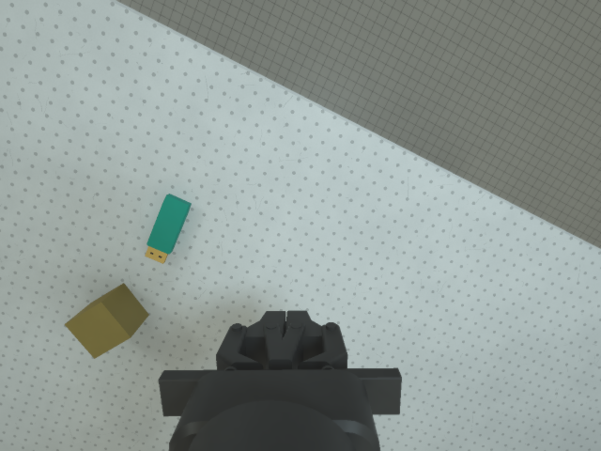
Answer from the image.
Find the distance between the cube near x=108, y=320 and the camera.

226 millimetres.

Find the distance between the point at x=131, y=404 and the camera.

279 millimetres.

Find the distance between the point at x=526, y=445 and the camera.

300 millimetres.

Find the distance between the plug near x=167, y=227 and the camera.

236 millimetres.

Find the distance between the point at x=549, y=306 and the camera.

267 millimetres.

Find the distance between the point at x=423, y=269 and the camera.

256 millimetres.

